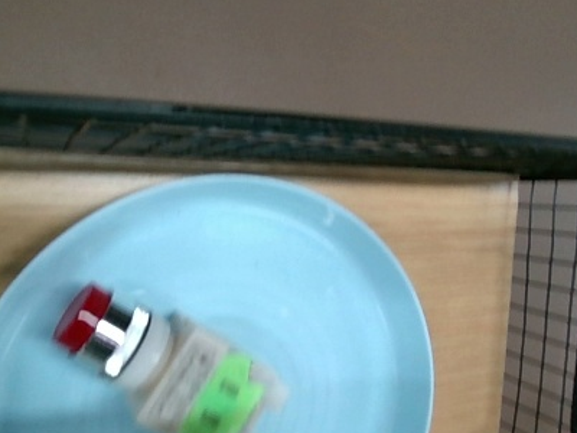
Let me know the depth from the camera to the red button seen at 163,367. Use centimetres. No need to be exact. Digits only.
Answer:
19
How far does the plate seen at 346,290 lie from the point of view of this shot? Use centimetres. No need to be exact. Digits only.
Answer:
25
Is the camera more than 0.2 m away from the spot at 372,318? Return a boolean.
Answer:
true
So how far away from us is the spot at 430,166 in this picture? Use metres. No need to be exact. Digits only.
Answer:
0.25
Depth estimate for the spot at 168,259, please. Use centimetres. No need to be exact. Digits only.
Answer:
21
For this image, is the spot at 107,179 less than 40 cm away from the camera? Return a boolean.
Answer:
true
